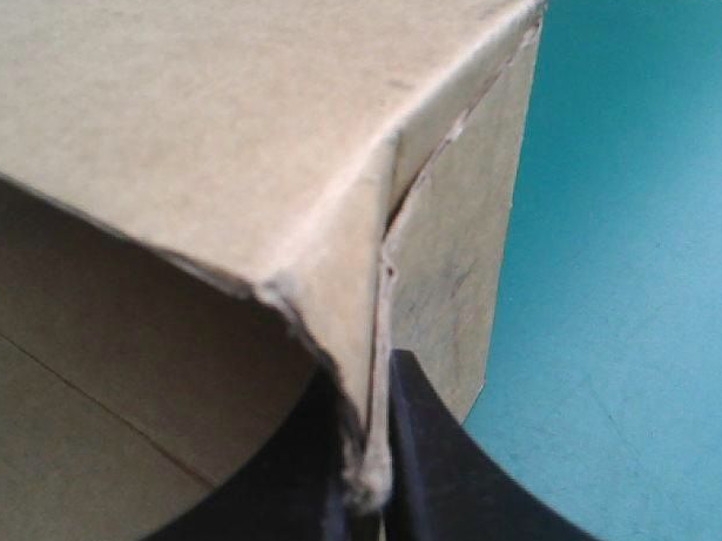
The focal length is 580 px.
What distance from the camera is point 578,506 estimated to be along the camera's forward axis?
0.232 metres

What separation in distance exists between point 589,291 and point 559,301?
0.053ft

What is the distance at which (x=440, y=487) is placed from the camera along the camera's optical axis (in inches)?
2.92

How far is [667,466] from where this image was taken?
0.779 ft

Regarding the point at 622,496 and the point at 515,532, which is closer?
the point at 515,532

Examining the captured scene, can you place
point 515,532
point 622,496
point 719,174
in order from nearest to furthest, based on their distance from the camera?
point 515,532 → point 622,496 → point 719,174

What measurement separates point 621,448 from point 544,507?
0.649ft

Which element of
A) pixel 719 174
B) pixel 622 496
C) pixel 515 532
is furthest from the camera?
pixel 719 174

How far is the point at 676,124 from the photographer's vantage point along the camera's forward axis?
13.50 inches

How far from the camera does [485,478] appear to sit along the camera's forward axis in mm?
77

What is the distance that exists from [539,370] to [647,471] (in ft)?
0.183

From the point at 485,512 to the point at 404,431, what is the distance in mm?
22

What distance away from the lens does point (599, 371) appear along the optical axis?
0.862 ft

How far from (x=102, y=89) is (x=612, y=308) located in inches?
9.69

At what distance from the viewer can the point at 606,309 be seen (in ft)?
0.917

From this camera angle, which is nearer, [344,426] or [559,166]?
[344,426]

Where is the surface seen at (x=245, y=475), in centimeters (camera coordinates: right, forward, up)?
(-1.5, 7.6, -2.6)

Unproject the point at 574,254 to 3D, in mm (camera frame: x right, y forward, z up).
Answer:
(110, 298, 9)

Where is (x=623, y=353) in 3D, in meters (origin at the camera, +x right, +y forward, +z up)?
(0.119, 0.266, -0.038)

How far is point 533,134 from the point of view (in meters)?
0.349

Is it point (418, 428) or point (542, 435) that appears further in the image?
point (542, 435)

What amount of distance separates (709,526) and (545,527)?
0.206 metres

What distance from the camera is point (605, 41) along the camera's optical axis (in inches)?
15.47
